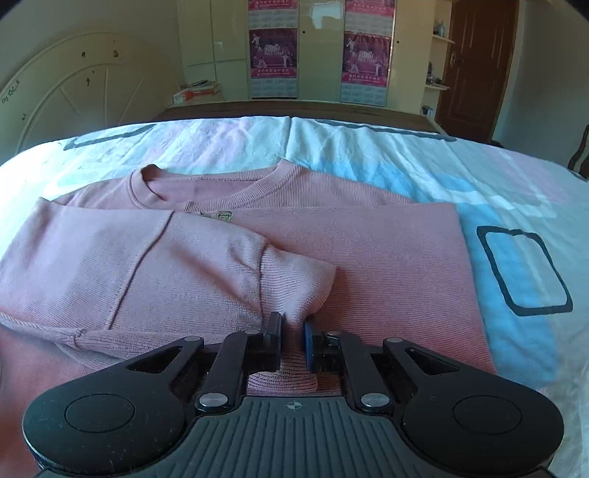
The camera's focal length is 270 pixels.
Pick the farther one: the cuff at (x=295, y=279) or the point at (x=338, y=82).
I think the point at (x=338, y=82).
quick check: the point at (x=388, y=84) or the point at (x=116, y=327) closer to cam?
The point at (x=116, y=327), by the look of it.
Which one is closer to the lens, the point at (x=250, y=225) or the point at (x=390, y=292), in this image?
Looks like the point at (x=390, y=292).
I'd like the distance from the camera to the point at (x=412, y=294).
7.0 in, roughly.
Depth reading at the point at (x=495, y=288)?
7.3 in, roughly.
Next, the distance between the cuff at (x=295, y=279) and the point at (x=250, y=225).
Estimated: 3.2 in.
